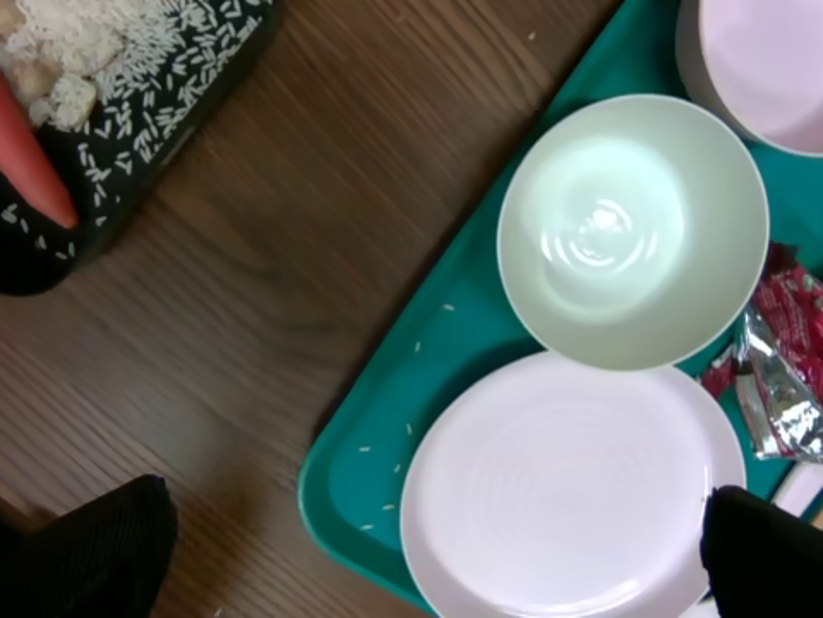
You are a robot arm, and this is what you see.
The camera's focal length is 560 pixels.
(1) Report the carrot seen at x=2, y=103's offset above or below the gripper's aim line in the tool frame. [mm] Number only. Positive means up.
Solution: 48
(2) Tell me whether the jaws would still fall short of the plate seen at x=571, y=490 once pushed 71mm along their axis.
Solution: yes
(3) What horizontal-and-vertical displacement aligns the gripper with the black tray seen at x=115, y=205? [mm] Number only. Use signs: + is right and up.
Solution: -153, 2
(4) left/right distance from the fingertips to the plate seen at x=571, y=490
[mm] Number only. Positive means right.
Solution: 73
